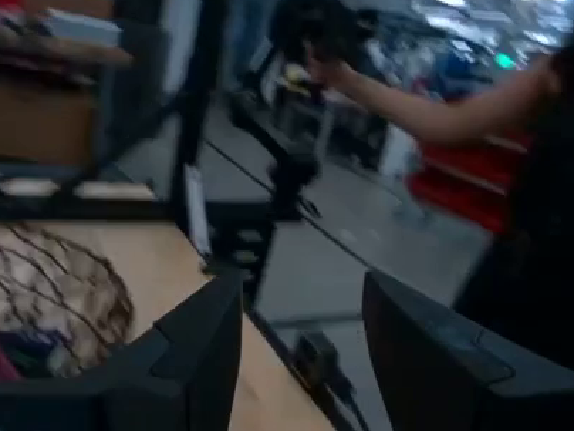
(1) Work out how far the point at (424,272) is from the point at (239,263). Use m.
Solution: 2.48 m.
(2) does the point at (351,312) sit closer to the lens than the point at (239,263) does
Solution: No.
(3) What's the camera depth reading for the point at (155,47) in m?
Solution: 2.78 m.
(4) Q: distance between the point at (155,47) and the point at (351,312) in m?
Solution: 1.95 m.
(5) For this image, determine the depth of the point at (179,158). Use m.
Solution: 0.79 m.
(6) Say the depth of the point at (424,272). Use m.
Solution: 3.16 m.
